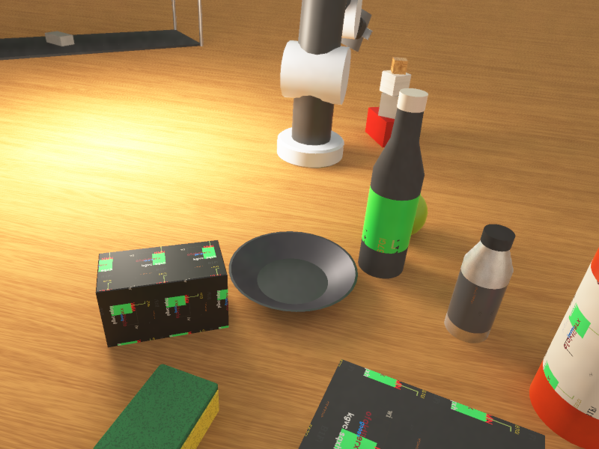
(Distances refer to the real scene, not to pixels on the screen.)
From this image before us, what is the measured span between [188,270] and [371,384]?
8.22 inches

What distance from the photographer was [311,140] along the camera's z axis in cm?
85.7

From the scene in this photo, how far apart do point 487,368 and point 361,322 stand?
13.8 centimetres

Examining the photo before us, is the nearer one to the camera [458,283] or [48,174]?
[458,283]

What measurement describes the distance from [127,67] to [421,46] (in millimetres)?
1098

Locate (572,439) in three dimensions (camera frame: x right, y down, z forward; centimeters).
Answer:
(24.3, 19.1, 42.2)

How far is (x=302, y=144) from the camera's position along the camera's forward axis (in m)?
0.865

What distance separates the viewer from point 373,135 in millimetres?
996

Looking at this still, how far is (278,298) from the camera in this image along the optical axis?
1.819 ft

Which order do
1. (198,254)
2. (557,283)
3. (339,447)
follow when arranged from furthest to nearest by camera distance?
1. (557,283)
2. (198,254)
3. (339,447)

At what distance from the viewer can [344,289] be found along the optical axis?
0.552 metres

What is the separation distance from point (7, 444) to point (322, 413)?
261 mm

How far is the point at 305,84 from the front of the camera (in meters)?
0.796

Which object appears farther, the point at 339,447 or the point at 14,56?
the point at 14,56

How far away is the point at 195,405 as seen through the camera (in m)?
0.390

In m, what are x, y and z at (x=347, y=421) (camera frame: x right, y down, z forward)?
(0.040, 0.167, 0.400)

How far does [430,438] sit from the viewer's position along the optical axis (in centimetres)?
39.2
